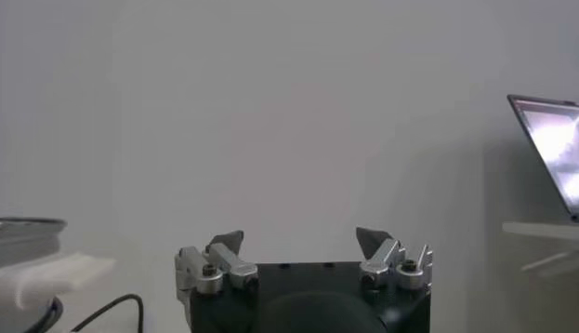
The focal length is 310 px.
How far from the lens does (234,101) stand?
1.857ft

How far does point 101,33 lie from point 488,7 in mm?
801

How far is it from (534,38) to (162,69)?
2.681 feet

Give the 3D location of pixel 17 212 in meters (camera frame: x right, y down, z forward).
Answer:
(-0.441, 0.074, 0.501)

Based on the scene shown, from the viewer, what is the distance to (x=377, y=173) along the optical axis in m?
0.60

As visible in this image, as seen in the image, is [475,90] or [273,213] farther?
[475,90]

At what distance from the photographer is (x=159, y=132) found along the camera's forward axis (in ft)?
1.77

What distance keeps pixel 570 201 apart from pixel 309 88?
1.547 ft

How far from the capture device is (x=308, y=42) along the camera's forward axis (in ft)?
1.97

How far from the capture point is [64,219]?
504 millimetres

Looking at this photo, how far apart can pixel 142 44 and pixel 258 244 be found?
16.10 inches

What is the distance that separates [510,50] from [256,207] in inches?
26.18

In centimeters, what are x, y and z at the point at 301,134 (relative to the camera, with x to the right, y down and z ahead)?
(2.3, -6.0, 58.2)

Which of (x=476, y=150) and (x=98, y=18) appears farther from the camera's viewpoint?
(x=476, y=150)

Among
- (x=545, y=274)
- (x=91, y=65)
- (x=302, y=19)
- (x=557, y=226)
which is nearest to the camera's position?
(x=557, y=226)

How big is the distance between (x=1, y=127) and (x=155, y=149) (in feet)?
0.80

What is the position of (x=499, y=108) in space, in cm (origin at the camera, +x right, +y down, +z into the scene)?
(45.9, -12.7, 66.1)

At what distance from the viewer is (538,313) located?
606 millimetres

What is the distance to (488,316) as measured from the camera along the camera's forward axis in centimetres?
59.0

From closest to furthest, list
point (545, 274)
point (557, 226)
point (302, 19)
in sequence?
point (557, 226), point (545, 274), point (302, 19)

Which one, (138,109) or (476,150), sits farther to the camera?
(476,150)

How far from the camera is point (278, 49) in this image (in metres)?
0.59

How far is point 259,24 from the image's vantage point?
0.58 m
